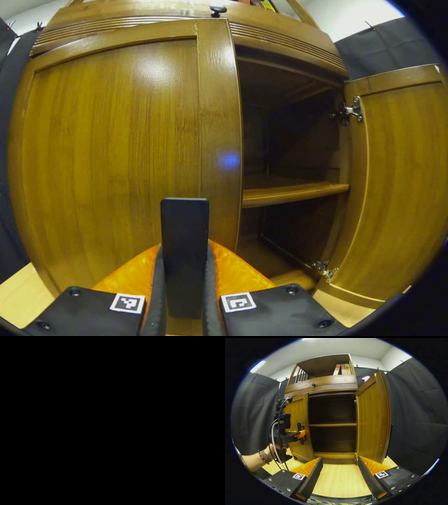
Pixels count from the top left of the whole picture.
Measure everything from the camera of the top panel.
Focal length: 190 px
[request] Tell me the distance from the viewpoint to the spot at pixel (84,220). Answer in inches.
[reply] 5.8 inches
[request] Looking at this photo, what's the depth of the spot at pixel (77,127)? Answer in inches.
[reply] 5.5 inches
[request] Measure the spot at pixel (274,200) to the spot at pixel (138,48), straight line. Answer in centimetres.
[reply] 27.6 centimetres
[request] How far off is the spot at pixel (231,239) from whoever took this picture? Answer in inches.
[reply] 6.5 inches
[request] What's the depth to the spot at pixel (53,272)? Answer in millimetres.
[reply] 146 millimetres
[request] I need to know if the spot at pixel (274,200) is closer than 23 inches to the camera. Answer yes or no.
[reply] yes
